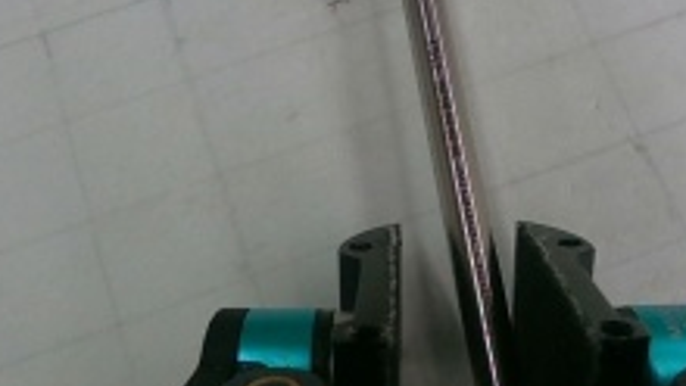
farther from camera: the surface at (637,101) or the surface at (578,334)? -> Of the surface at (637,101) and the surface at (578,334), the more distant from the viewpoint is the surface at (637,101).
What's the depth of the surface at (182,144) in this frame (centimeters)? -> Seen from the camera, the surface at (182,144) lies at a depth of 12.4 cm.
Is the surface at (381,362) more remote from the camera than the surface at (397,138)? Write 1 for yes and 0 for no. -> 0
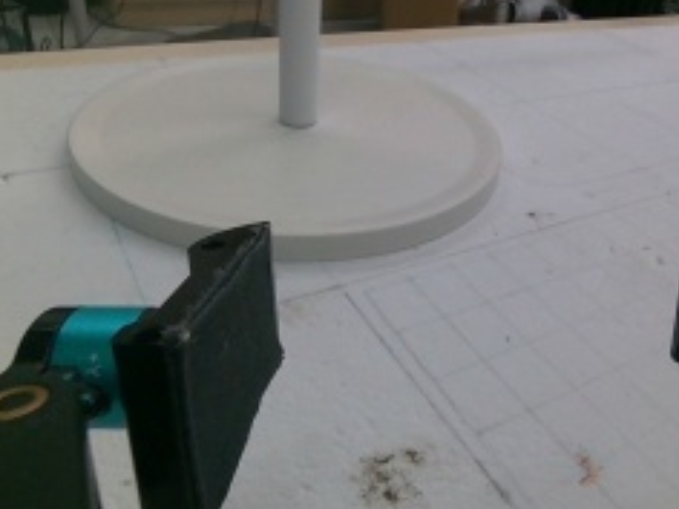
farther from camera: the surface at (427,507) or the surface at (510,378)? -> Of the surface at (427,507) and the surface at (510,378), the more distant from the viewpoint is the surface at (510,378).
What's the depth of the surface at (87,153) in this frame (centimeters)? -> Seen from the camera, the surface at (87,153) lies at a depth of 28.7 cm.
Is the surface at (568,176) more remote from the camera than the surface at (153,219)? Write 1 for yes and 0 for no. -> 1
